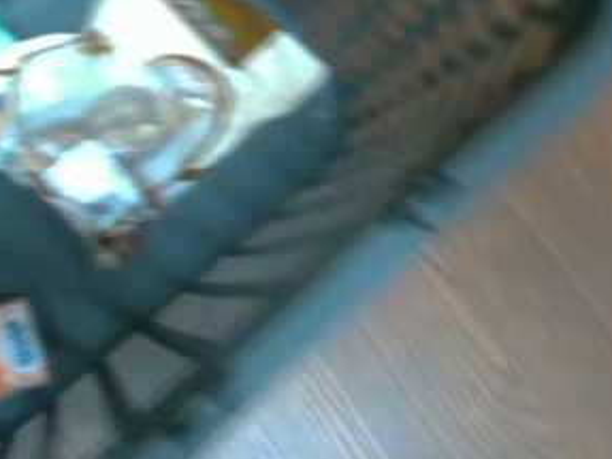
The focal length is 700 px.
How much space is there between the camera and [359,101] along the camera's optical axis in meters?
0.48

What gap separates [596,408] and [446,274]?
0.16 m

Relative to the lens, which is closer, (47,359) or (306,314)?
(306,314)

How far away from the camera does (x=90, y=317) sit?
43.9 cm

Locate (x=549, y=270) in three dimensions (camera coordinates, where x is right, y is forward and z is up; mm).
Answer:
(196, 570, -32)

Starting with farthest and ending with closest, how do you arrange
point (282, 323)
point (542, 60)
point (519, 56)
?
point (519, 56)
point (542, 60)
point (282, 323)

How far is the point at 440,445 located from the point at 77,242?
300 mm

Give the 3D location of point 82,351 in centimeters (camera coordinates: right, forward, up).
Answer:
(-14.2, 43.3, -7.7)

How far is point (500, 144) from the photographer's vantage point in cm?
24.9

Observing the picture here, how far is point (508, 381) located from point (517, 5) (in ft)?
1.04

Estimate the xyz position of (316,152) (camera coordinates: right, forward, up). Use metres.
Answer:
(0.007, 0.494, 0.055)

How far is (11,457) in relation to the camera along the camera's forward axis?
1.105 ft

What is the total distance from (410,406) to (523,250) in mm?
157

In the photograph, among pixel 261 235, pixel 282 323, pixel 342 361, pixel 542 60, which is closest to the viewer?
pixel 282 323

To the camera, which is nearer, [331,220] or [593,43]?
[593,43]

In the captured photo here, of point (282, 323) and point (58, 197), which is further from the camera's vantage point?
point (58, 197)

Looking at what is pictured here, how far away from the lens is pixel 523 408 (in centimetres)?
54.4

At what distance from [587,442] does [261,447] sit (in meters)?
0.26

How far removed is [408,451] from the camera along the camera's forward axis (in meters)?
0.51

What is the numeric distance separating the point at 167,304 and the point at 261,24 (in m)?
0.21

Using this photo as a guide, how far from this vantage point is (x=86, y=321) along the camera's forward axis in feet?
1.44

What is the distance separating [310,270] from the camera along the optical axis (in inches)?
9.69

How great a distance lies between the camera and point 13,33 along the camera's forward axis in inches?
17.79
